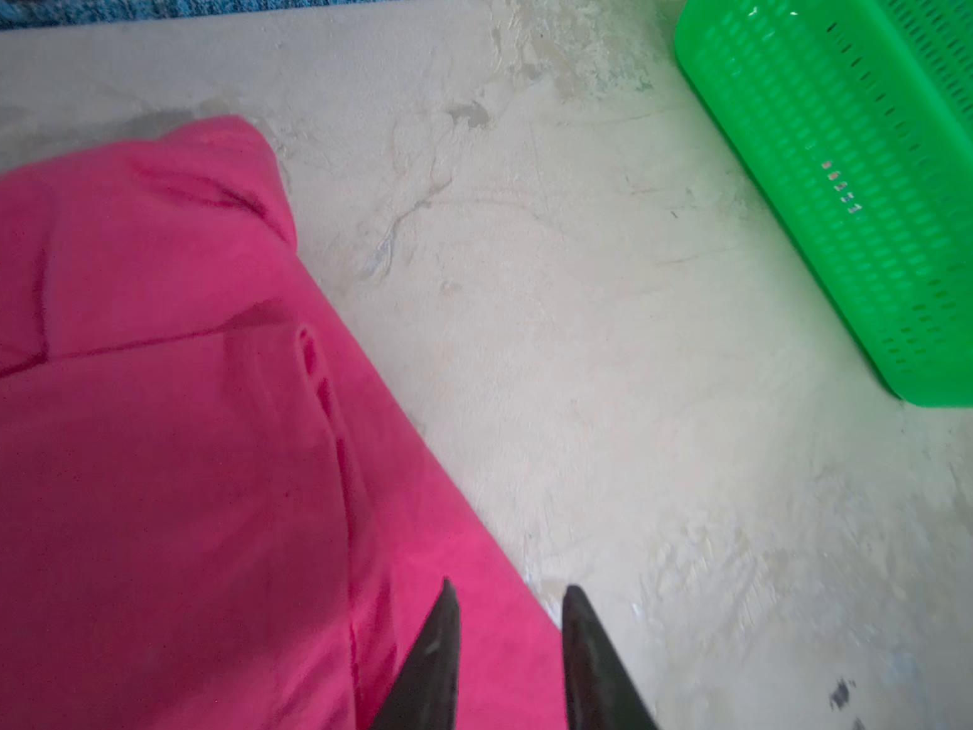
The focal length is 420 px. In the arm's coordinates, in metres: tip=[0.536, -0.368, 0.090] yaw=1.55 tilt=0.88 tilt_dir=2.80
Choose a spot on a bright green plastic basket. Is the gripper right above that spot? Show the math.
Bright green plastic basket: pixel (933, 163)
Going straight down, the gripper lands at: (445, 581)
Offset right in the picture ≈ 0.215 m
Offset up in the picture ≈ 0.172 m
Picture right, in the arm's axes = (cos(yaw), sin(yaw)) = (cos(1.55), sin(1.55)) = (0.021, 1.000)
Picture up, in the arm's axes = (-sin(yaw), cos(yaw)) = (-1.000, 0.021)
Move = offset right · picture right + offset up · picture up = 0.215 · (0.021, 1.000) + 0.172 · (-1.000, 0.021) = (-0.167, 0.219) m
Goal = tip + move = (0.536, -0.368) + (-0.167, 0.219) = (0.369, -0.149) m
Distance to move = √((-0.167)² + 0.219²) = 0.275 m
Lined up (within 0.02 m)? 0.275 ≥ 0.02, so no
